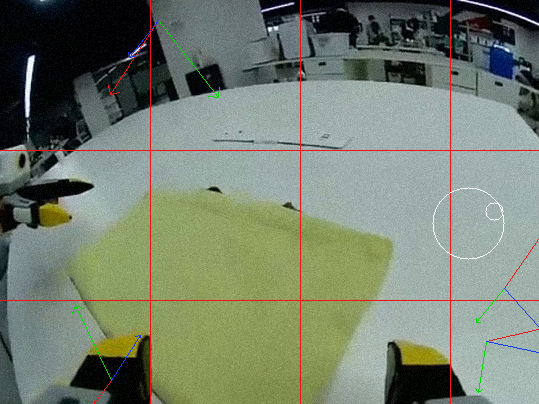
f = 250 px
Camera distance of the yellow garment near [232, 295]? The yellow garment near [232, 295] sits about 0.20 metres away.
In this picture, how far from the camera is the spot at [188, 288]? It's 0.21 metres away.
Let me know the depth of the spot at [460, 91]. Approximately 1.44 metres.
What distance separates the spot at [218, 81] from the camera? 2.52 metres.
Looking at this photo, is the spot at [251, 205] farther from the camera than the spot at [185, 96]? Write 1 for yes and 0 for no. 0
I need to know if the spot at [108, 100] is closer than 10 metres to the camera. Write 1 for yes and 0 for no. 1
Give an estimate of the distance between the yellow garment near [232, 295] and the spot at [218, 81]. Looks like 2.77 metres.
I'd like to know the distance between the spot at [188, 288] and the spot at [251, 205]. My estimate is 0.13 metres.
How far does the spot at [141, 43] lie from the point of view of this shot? Estimated at 4.63 metres.
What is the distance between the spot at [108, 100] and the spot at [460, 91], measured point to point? approx 6.70 metres
